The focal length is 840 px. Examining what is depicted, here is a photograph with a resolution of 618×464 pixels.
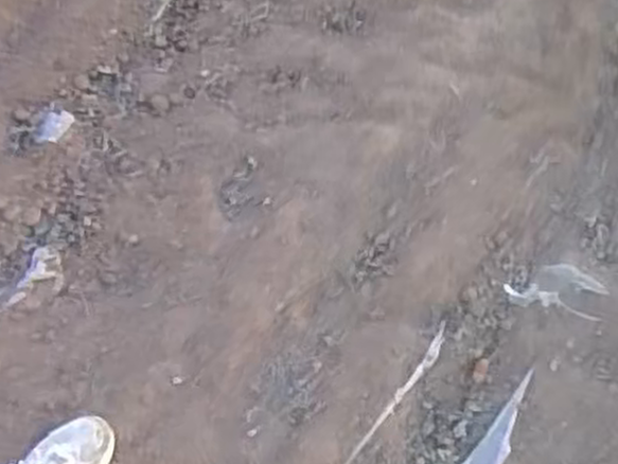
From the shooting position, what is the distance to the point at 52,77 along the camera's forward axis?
1.50 meters

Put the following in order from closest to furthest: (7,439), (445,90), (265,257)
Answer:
(7,439) → (265,257) → (445,90)

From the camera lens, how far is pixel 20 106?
1.47 meters

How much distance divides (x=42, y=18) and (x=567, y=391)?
44.78 inches

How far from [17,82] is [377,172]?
678 mm

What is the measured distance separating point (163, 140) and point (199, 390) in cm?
45.2

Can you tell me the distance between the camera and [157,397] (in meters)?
1.34

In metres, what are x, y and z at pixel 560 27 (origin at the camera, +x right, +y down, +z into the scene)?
(0.514, -0.422, 1.710)

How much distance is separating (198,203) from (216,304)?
7.36 inches

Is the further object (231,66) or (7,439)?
(231,66)

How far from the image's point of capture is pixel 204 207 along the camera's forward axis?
1.46 m

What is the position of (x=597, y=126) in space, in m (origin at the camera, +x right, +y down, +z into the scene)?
(0.563, -0.209, 1.657)

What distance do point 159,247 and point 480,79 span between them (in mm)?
711

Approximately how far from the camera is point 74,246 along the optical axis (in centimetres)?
141.8

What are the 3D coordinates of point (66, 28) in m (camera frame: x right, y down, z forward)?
(-0.459, -0.384, 1.527)

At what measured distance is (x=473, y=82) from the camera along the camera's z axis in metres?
1.65

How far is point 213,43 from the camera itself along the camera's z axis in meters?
1.59

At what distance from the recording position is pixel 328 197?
1493 mm

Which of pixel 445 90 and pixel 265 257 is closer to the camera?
pixel 265 257

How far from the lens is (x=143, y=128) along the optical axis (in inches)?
59.26

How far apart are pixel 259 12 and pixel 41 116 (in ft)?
1.55

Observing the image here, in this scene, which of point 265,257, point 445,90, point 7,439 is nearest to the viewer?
point 7,439

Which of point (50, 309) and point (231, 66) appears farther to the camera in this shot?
point (231, 66)
